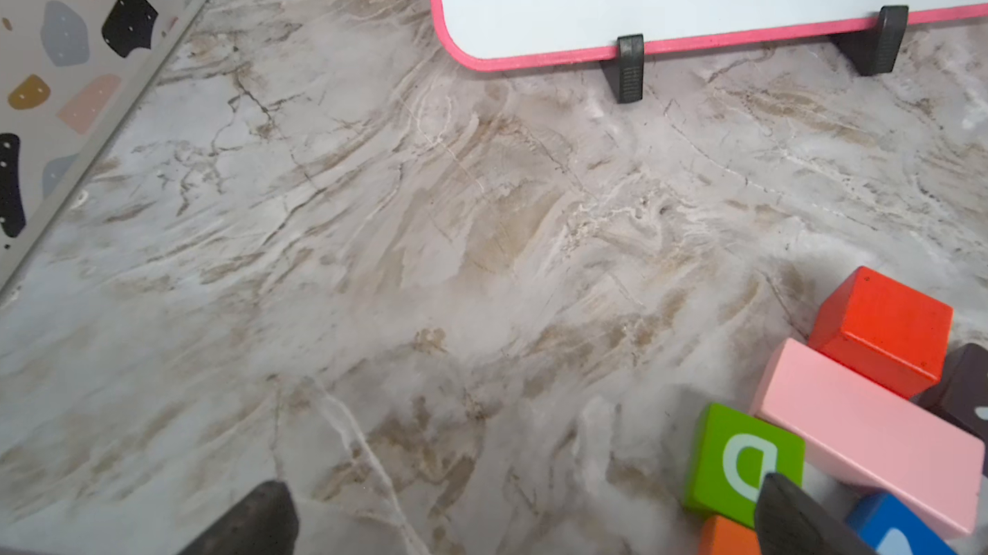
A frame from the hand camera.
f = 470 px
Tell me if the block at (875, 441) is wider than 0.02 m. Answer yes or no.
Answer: yes
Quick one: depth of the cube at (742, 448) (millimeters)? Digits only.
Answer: 141
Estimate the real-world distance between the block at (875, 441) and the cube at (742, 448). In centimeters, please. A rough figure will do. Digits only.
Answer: 4
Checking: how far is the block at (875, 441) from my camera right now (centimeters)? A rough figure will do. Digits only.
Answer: 14
